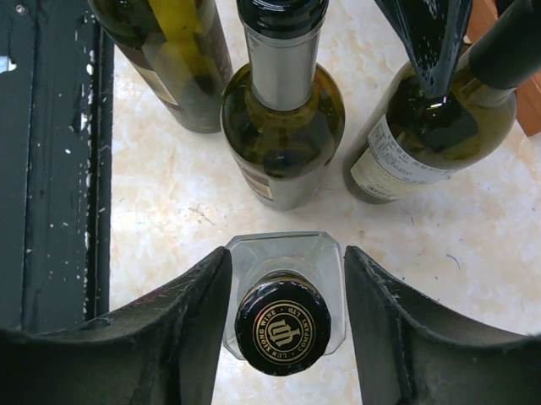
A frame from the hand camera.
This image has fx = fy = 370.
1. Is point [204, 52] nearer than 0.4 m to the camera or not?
Yes.
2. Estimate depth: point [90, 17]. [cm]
It's roughly 42.8 cm from the lens.
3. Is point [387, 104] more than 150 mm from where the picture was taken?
Yes.
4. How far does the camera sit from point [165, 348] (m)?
Approximately 0.071 m.
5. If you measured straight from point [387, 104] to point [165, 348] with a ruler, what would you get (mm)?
My estimate is 196 mm.
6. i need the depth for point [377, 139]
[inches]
About 9.5 in from the camera.
